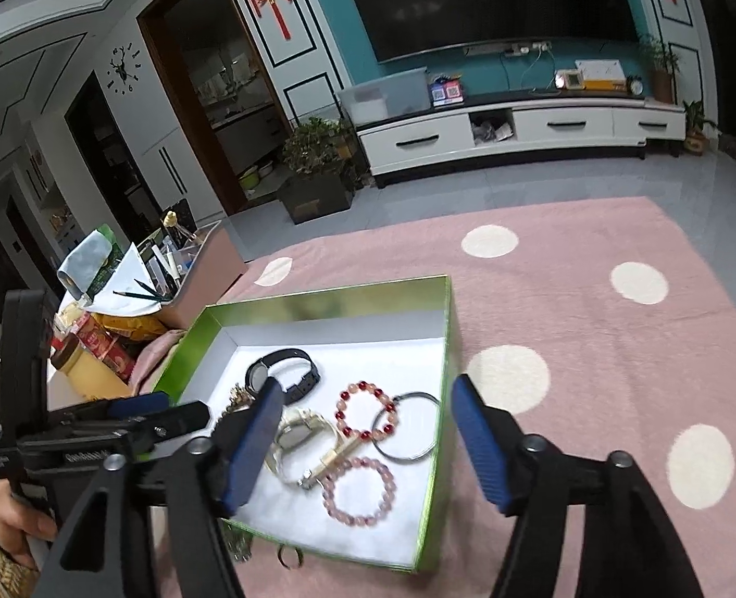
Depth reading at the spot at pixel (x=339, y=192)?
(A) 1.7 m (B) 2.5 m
(A)
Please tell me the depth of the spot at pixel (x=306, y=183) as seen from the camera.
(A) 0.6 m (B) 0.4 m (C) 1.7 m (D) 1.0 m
(C)
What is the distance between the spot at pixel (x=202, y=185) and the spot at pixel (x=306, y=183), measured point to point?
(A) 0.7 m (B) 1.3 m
(B)
